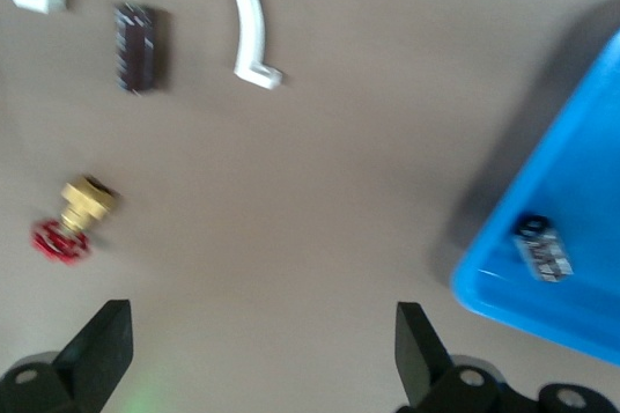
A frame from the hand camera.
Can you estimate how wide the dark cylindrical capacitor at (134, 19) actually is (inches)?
1.0 in.
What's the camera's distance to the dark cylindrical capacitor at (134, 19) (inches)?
12.5 in.
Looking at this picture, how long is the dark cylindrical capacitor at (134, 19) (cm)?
6.3 cm.
